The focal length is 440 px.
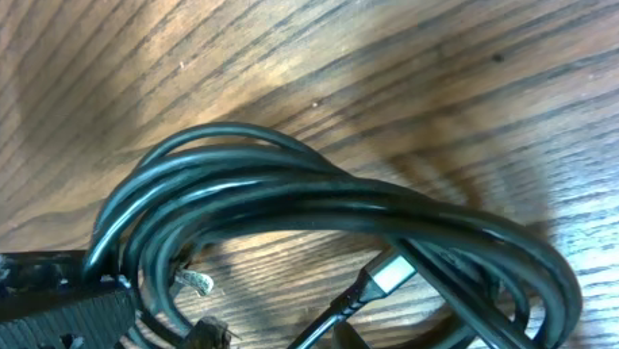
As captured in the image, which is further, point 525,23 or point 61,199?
point 61,199

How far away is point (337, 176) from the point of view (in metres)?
0.103

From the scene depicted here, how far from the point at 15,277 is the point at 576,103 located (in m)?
0.144

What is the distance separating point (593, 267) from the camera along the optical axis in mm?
120

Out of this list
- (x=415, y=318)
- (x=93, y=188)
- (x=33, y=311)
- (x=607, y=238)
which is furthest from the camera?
(x=93, y=188)

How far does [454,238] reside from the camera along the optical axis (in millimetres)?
100

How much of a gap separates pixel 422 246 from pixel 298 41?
0.066 m

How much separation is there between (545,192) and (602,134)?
1.9 cm

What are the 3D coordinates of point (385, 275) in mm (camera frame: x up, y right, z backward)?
(-28, 21, -122)

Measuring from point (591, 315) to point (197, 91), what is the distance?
0.134 m

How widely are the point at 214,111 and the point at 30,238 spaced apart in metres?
0.132

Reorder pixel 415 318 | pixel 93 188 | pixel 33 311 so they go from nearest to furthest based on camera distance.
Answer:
pixel 33 311, pixel 415 318, pixel 93 188

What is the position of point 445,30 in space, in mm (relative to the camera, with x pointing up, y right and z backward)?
(36, 34, -112)

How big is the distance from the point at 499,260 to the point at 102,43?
140mm

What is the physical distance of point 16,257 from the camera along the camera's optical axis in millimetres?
106

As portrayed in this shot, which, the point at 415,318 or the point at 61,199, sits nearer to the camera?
the point at 415,318

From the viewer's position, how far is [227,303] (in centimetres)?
17.3

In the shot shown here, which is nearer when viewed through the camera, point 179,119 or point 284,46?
point 284,46

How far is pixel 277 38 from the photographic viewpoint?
4.98 inches

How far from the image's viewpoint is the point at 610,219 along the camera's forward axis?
0.375ft

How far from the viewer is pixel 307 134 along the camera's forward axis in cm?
13.4

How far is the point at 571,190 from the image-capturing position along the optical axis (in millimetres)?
115

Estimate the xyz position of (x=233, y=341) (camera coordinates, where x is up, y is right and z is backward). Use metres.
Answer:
(-0.070, -0.032, -0.180)
